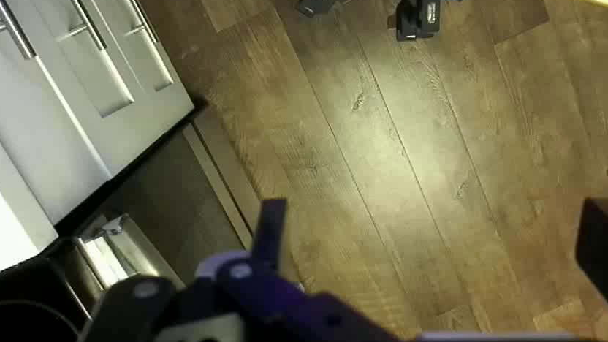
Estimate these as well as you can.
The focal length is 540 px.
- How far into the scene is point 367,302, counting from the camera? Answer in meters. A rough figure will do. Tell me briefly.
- Judging by eye, point 367,302 is 1.5 m from the camera.
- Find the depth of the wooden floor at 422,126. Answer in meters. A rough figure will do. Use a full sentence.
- The distance between the camera and the wooden floor at 422,126 comes out to 1.4 m.
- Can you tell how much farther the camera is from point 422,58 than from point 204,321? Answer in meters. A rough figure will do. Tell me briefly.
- The extra depth of point 422,58 over point 204,321 is 1.2 m.
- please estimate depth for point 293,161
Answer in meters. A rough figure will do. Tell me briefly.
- Point 293,161 lies at roughly 1.4 m from the camera.
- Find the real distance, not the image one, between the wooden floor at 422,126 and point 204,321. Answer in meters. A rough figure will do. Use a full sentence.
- The segment joining the wooden floor at 422,126 and point 204,321 has a length of 1.3 m.
